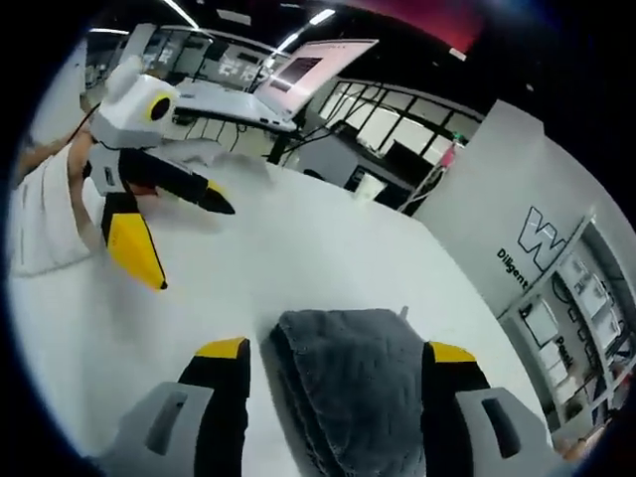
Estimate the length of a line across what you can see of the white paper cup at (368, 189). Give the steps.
Actual span: about 9.0 cm
Edges: (360, 203), (376, 177)
Apparent span = sqrt((376 - 360)^2 + (203 - 177)^2) = 31 px
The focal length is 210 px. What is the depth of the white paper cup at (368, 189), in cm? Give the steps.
Depth = focal length * actual span / apparent span = 210 * 9.0 / 31 = 61.0 cm
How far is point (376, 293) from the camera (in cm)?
32.6
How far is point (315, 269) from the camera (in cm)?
29.3
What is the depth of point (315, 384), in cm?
11.8
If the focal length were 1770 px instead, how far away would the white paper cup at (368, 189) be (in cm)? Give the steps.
Depth = focal length * actual span / apparent span = 1770 * 9.0 / 31 = 513.9 cm
